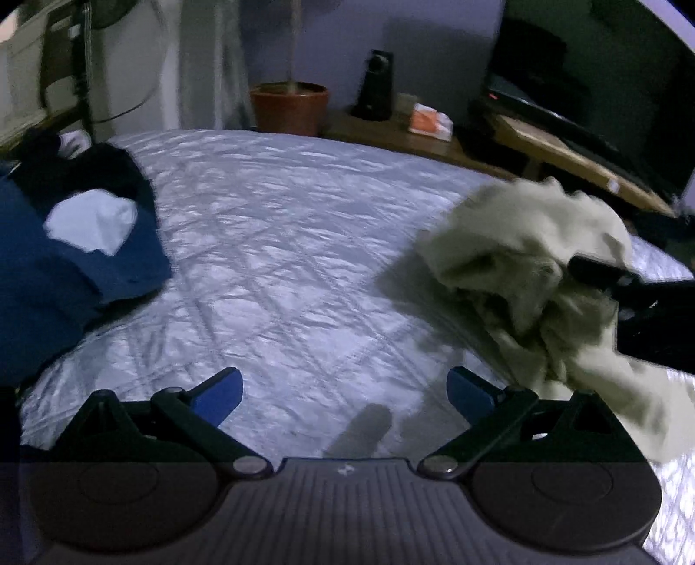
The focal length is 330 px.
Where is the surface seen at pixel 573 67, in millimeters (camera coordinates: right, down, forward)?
(535, -563, 490)

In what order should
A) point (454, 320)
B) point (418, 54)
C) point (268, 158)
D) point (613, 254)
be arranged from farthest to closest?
point (418, 54)
point (268, 158)
point (454, 320)
point (613, 254)

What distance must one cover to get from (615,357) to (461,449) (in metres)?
0.202

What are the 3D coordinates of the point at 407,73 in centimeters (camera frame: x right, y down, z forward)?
(16.0, -64.0, 74.3)

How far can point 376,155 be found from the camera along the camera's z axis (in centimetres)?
38.5

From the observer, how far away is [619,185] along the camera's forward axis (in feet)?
1.858

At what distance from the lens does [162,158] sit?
338mm

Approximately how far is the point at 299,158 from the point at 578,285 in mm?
318

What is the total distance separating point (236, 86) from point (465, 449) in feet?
2.679

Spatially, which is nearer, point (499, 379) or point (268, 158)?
point (499, 379)

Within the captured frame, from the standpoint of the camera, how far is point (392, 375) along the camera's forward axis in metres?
0.191

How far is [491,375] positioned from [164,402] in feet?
0.614

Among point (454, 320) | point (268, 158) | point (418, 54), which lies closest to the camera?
point (454, 320)

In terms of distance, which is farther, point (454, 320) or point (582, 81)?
point (582, 81)

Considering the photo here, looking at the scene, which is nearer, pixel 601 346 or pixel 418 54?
pixel 601 346

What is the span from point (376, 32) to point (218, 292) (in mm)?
878

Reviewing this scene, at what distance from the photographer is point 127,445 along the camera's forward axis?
0.192ft

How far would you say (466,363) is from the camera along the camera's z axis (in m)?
0.202

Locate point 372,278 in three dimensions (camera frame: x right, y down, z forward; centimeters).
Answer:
(1.7, -1.8, 24.2)

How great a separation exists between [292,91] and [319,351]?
2.316ft

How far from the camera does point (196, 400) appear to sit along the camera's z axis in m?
0.100

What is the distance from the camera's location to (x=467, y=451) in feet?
0.215

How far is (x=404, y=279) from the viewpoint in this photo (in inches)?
9.70
